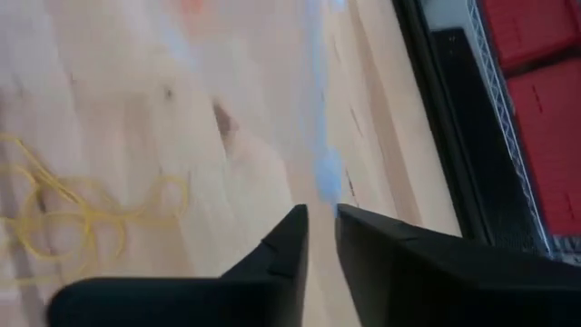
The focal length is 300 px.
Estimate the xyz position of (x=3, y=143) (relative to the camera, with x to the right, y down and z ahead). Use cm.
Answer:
(-16.7, -1.3, 16.8)

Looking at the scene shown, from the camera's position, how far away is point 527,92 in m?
0.948

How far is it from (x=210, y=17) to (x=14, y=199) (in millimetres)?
179

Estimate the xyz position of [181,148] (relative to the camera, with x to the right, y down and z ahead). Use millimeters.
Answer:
(-79, -12, 208)

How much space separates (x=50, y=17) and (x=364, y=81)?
0.822 feet

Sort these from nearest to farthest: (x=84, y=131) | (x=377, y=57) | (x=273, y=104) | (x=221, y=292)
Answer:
(x=221, y=292) → (x=84, y=131) → (x=273, y=104) → (x=377, y=57)

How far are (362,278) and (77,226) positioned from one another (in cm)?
17.7

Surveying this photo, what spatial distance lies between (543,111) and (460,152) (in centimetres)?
89.2

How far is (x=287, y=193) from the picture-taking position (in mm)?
236

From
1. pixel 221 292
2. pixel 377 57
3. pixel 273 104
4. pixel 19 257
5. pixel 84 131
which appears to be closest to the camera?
pixel 221 292

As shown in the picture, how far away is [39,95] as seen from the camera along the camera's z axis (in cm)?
17.8

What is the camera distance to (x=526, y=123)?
95.5cm

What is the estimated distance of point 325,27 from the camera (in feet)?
0.920

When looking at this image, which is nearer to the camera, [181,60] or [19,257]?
[19,257]

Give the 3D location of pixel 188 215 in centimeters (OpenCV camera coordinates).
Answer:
(-7.2, 3.5, 20.3)

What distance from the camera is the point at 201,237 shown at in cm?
20.4

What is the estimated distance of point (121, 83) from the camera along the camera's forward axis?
0.198 m

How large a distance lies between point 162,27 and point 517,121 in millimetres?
1139

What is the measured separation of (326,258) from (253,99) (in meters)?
0.143

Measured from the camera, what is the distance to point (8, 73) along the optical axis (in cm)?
17.4

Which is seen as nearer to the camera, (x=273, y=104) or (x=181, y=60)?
(x=181, y=60)

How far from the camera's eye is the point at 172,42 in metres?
0.218

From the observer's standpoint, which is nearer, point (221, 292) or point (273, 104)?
point (221, 292)
